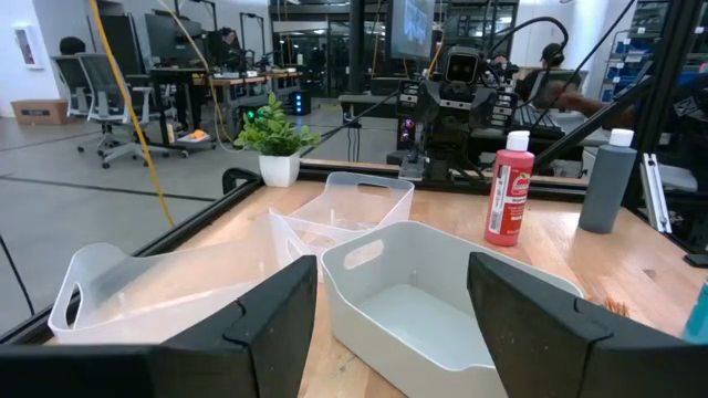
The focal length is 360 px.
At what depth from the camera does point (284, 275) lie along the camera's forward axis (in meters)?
0.089

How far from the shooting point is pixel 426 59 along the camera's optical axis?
1.393 meters

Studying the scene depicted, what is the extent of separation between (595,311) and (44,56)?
21.952 feet

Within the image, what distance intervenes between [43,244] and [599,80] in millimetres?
6743

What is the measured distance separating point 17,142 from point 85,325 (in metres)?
5.977

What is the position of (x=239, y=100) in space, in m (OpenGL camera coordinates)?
(-1.541, 1.351, -4.689)

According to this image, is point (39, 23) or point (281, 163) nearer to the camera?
point (281, 163)

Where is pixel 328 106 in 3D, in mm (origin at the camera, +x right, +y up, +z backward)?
(-441, 1467, -5459)

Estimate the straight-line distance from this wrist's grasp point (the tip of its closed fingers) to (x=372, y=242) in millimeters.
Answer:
273

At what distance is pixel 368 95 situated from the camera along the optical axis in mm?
1138

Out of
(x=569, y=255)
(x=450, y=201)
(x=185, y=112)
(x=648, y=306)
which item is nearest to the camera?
(x=648, y=306)

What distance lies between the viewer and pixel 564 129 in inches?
37.23

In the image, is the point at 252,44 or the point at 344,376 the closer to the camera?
the point at 344,376

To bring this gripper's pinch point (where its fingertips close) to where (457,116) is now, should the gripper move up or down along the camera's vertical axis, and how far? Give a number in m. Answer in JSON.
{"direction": "up", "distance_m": 0.156}

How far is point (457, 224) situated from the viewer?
1.950 feet

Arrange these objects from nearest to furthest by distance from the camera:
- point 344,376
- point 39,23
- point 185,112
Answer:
point 344,376, point 185,112, point 39,23

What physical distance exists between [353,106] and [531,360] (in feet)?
3.736

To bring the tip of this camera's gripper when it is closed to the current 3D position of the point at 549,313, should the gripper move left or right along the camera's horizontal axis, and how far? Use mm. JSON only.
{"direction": "right", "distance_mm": 27}

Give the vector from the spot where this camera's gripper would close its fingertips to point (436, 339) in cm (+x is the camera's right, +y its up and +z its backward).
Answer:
(6.6, -11.2, -23.3)

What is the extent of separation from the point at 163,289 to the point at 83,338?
142 millimetres

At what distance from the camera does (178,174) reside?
11.548 ft

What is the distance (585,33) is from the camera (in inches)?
186.88

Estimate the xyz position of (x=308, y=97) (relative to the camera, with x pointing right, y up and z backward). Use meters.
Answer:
(-0.737, 1.586, -5.400)

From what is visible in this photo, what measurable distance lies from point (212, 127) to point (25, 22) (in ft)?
9.312

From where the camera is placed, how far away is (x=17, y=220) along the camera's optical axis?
253.7 cm

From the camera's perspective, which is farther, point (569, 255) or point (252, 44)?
point (252, 44)

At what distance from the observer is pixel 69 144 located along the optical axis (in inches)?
180.58
